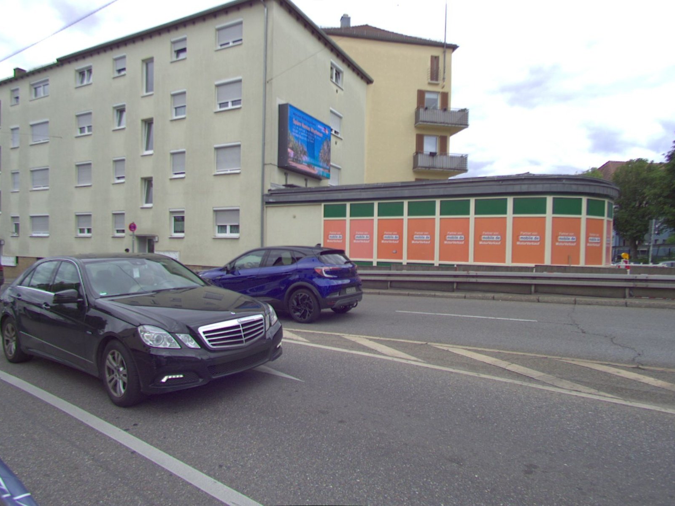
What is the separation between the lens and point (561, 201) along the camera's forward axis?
45.0 feet

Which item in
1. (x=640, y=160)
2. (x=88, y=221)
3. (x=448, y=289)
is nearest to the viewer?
(x=448, y=289)

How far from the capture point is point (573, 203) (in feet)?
45.1

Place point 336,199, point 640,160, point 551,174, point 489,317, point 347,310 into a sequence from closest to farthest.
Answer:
point 347,310 < point 489,317 < point 551,174 < point 336,199 < point 640,160

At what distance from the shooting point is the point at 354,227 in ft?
53.9

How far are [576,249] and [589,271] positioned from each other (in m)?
2.80

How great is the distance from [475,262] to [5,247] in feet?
100

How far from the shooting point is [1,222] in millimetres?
28355

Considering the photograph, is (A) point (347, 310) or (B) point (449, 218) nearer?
(A) point (347, 310)

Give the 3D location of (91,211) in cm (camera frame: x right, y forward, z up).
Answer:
(-1424, 2382, 233)

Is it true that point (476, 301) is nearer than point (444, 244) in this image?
Yes

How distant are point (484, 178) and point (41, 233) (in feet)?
88.1

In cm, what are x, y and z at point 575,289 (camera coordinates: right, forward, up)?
(628, 1139, -94)

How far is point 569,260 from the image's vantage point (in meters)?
13.8

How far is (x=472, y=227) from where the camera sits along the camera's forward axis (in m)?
14.5

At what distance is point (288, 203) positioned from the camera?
1775cm

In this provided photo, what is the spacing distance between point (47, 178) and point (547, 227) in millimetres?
28255

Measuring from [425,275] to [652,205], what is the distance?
40544 mm

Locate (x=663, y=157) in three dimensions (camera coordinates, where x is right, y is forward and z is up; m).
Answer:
(29.40, 39.16, 8.39)

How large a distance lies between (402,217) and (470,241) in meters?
2.53

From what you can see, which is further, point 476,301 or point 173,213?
point 173,213

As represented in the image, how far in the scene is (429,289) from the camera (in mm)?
13285

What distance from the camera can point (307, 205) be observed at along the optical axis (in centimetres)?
1742
